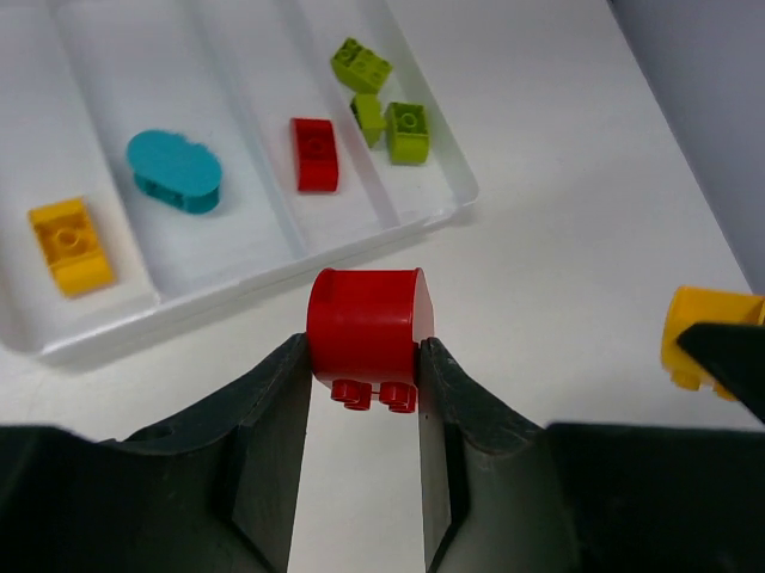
Question: Turn the picture a quarter turn counterclockwise: would the lego seen at <62, 226> be below or above the wide lime green brick seen at <365, 104>?
Answer: below

Question: A pointer held at the wide lime green brick seen at <365, 104> should indicate the lego seen at <62, 226>. Which way in the image does it aim horizontally, left or right?
Answer: left

Question: Would rotating the camera to the right push the white tray seen at <97, 72> further from the centre of view?
Answer: yes

Question: A curtain is raised over the photo from its bottom edge. Which of the single-stud green brick seen at <356, 66> or the lego seen at <62, 226> gets covered first?
Answer: the lego

